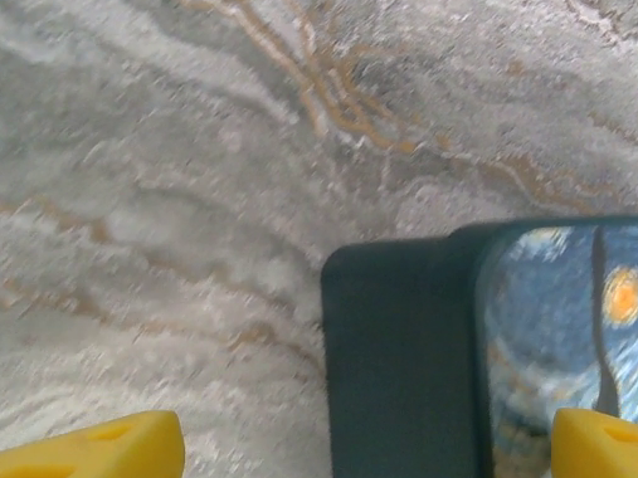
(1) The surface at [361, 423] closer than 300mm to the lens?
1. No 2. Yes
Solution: 2
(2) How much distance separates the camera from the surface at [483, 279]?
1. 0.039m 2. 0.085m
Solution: 2
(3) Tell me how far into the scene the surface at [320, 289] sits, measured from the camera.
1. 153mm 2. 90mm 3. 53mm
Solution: 1
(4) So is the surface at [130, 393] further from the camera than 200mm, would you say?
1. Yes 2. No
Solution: 2
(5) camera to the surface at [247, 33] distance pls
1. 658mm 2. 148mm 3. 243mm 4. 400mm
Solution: 2
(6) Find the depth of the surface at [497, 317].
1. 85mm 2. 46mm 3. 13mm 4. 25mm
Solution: 1
